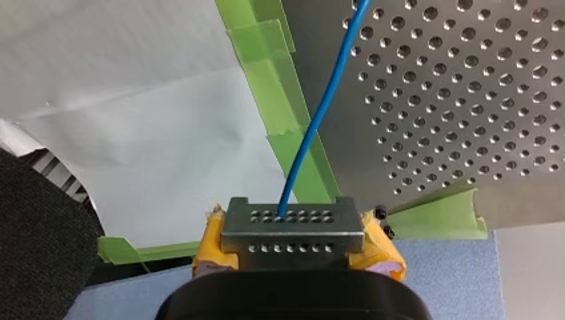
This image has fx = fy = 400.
For this image, determine the depth of the surface at 68,180. [centimeters]
48.9 cm

What's the distance to the surface at 120,114 from the camera position? [centimeters]
36.9 cm

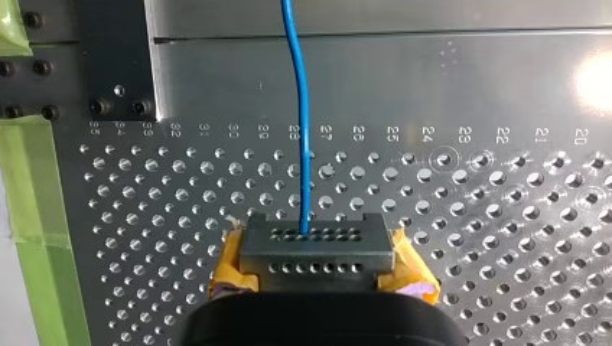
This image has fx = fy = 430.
For this image, determine the depth of the table @ 593,81. [centimeters]
22.7 cm

What's the distance to the surface at 82,39 from the camera position? [centimeters]
27.8 cm

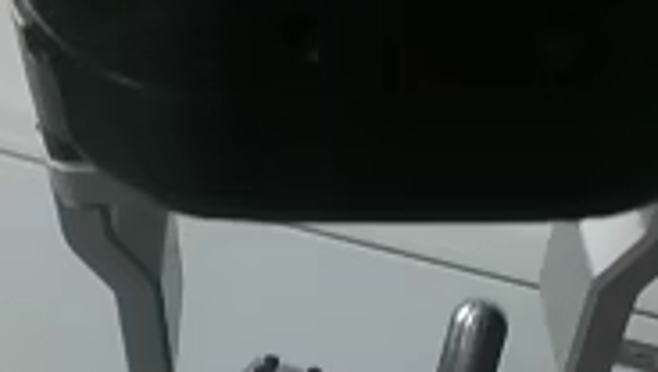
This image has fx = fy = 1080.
For this image, determine the depth of the surface at 273,298. [centimeters]
119.8 cm

What's the distance to the surface at 388,295 from the camera position? [centimeters]
117.4 cm

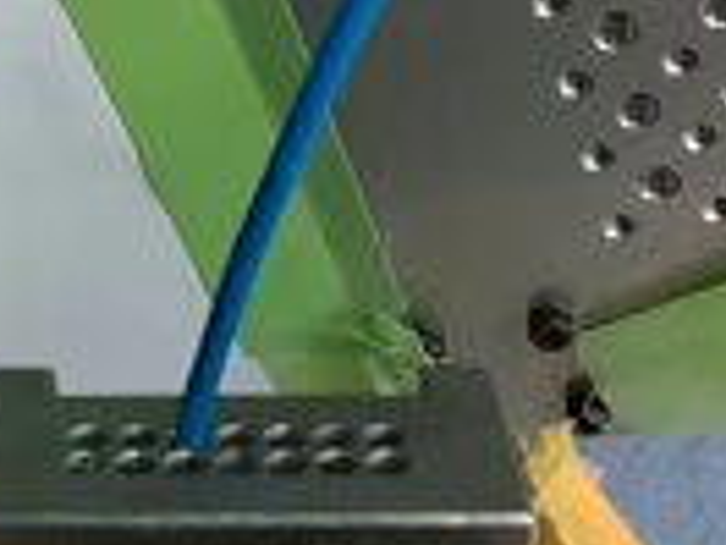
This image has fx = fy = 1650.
For this image, determine the depth of the surface at 134,184. [centimeters]
36.4 cm

What's the distance to the surface at 305,217 from the camera position? [centimeters]
36.6 cm

